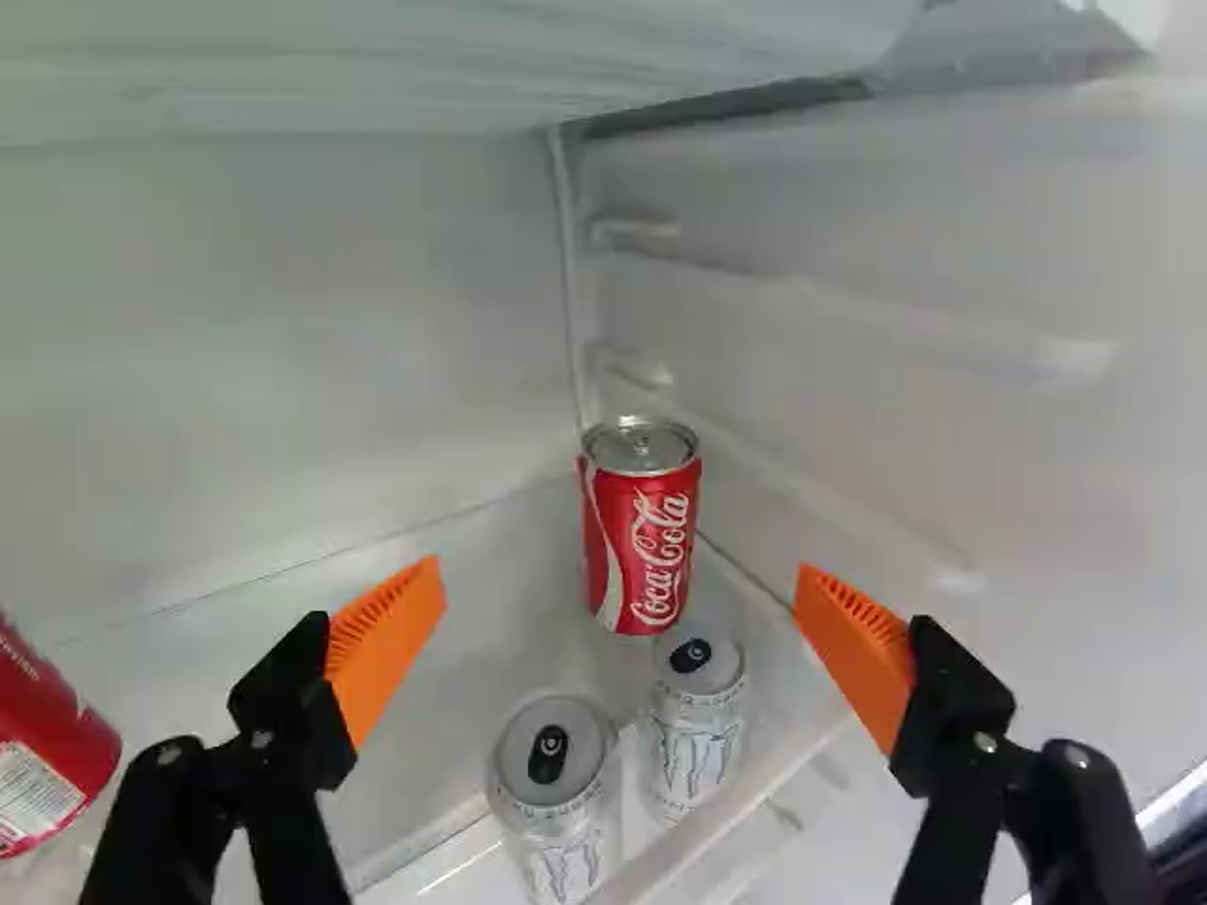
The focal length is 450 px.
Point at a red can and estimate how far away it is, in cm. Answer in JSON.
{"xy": [638, 462], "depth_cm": 19.0}
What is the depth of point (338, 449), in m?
0.281
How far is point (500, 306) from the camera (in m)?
0.307
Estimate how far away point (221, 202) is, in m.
0.216
